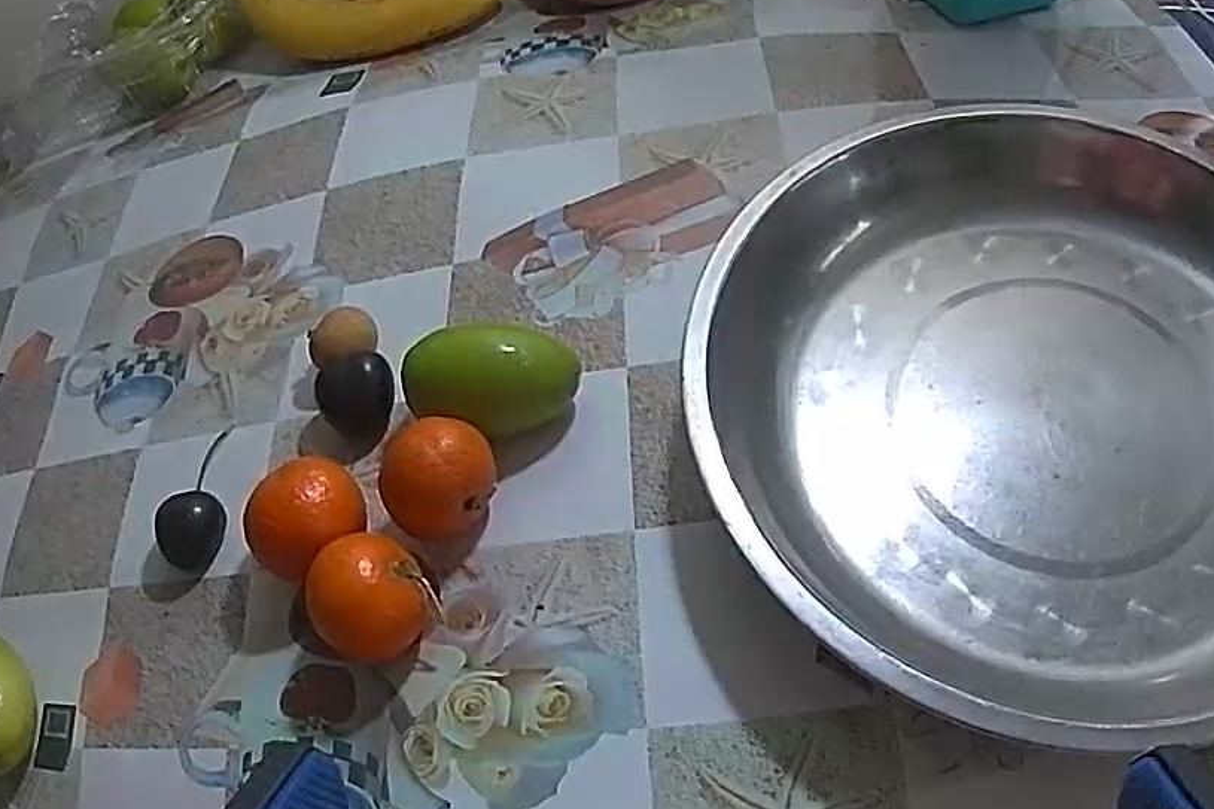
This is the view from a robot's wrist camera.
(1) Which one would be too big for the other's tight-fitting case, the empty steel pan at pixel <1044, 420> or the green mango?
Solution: The empty steel pan.
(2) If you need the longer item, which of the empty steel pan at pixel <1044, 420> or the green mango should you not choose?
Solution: The green mango.
